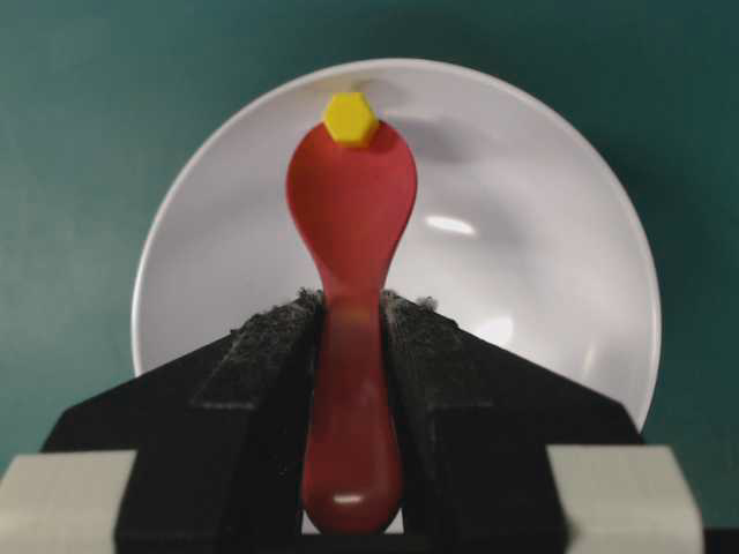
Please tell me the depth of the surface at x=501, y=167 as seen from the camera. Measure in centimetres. around 23.8 centimetres
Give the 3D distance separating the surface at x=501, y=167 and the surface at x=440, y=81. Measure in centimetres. around 3.5 centimetres
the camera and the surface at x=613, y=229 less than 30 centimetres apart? yes
